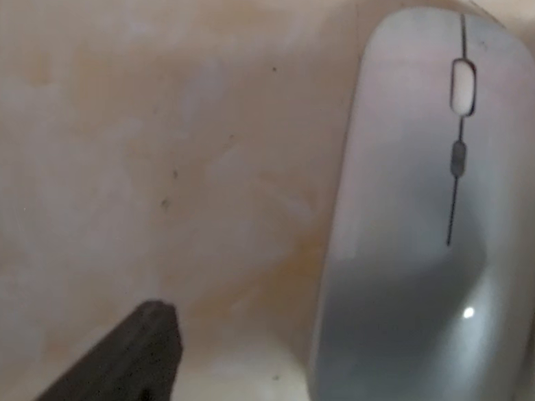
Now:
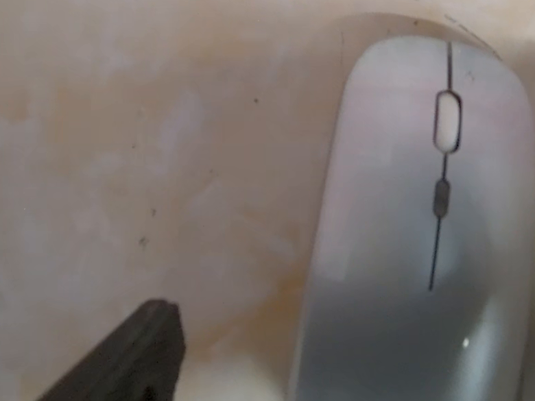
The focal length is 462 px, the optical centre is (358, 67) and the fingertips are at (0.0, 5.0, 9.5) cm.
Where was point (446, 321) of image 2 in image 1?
[459, 280]
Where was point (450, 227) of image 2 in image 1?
[467, 185]
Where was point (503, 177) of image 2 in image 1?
[512, 143]
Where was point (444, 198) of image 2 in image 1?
[460, 158]
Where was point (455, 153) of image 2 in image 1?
[470, 116]
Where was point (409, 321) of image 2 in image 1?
[422, 284]
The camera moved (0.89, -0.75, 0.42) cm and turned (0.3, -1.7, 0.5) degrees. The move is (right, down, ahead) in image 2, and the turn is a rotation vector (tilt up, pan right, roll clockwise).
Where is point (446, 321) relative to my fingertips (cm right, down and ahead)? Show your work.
Match in image 1: (459, 280)
Lens distortion: small
With the camera's turn undone = (459, 280) rotated by (-0.3, 1.7, -0.5) degrees = (476, 283)
Parallax in y = 283 - 321 = -38 px
Pixels from centre = 283 - 67 = 216 px
Depth = (focal length * move down - pixels from centre * move ahead) / parallax = (462 * (-0.75) - 216 * 0.42) / (-38) = (-346.5 - 90.72) / (-38) = -437.22 / (-38) = 11.5 cm
Right of the camera: about 2.2 cm
Down from the camera: about 5.9 cm
From the fingertips = (right, down, depth) - fingertips = (2.2, 5.9, 11.5) - (0.0, 5.0, 9.5) = (2.2, 0.9, 2.0) cm
Between the fingers? maybe
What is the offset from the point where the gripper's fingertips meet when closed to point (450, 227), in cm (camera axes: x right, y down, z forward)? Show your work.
Match in image 1: (467, 185)
Lens distortion: small, but non-square pixels can throw off triangulation
Depth: about 11.5 cm
Right of the camera: about 2.3 cm
Down from the camera: about 3.7 cm
From the fingertips = (right, down, depth) - fingertips = (2.3, 3.7, 11.5) - (0.0, 5.0, 9.5) = (2.3, -1.3, 2.0) cm
Between the fingers? no
